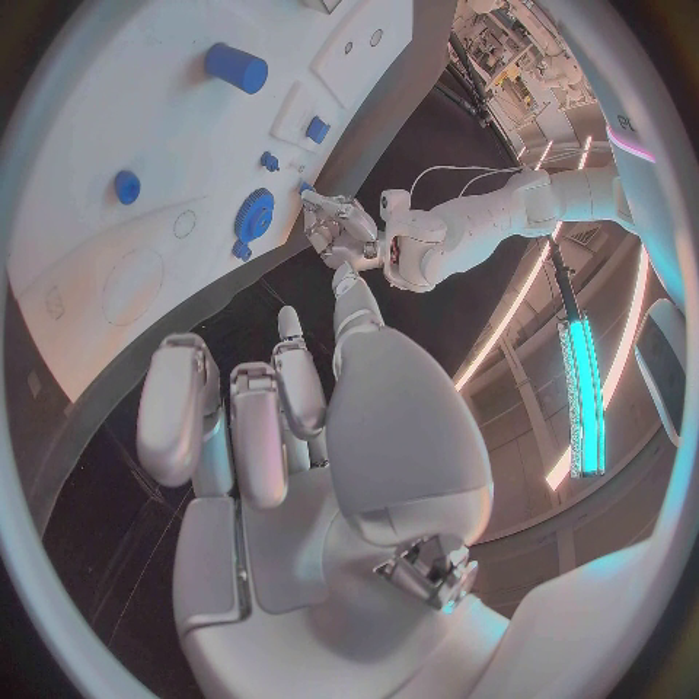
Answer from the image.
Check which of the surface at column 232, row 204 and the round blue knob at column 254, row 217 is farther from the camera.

round blue knob at column 254, row 217

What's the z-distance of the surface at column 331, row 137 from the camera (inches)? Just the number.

9.1

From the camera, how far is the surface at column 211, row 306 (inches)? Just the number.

10.4

